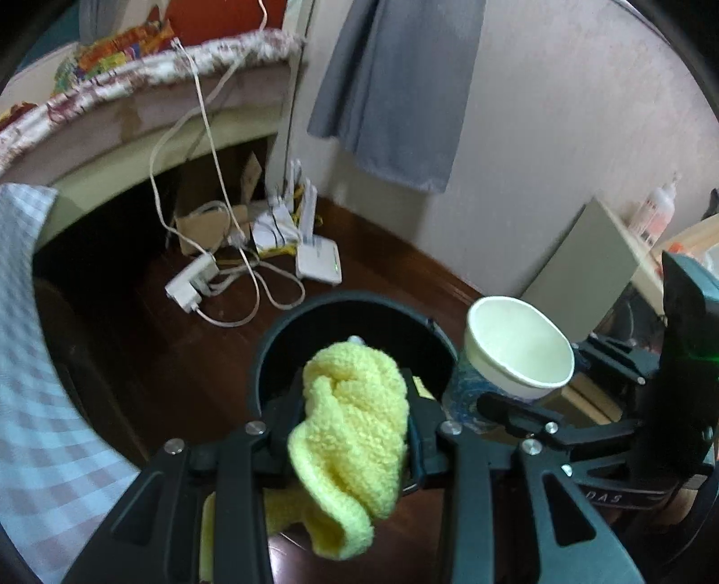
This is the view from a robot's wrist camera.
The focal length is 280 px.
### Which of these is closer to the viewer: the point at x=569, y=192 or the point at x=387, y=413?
point at x=387, y=413

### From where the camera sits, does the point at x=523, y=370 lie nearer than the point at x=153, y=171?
yes

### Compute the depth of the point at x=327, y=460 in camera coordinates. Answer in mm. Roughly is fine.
70

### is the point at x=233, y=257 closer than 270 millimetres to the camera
no

